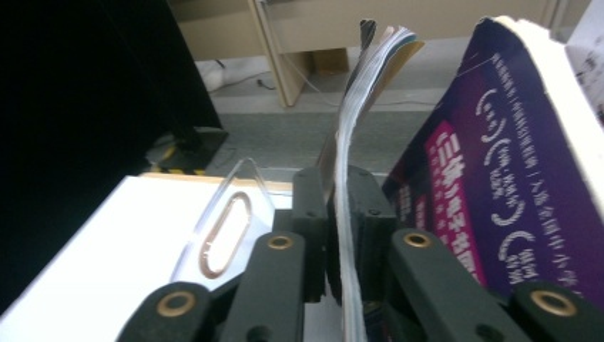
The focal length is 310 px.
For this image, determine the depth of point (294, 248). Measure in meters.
0.070

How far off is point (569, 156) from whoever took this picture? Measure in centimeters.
9.3

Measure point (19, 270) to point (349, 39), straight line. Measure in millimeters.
1564

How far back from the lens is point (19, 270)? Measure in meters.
1.067

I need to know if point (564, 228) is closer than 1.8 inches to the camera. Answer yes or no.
No.

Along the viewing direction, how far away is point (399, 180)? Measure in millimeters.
229

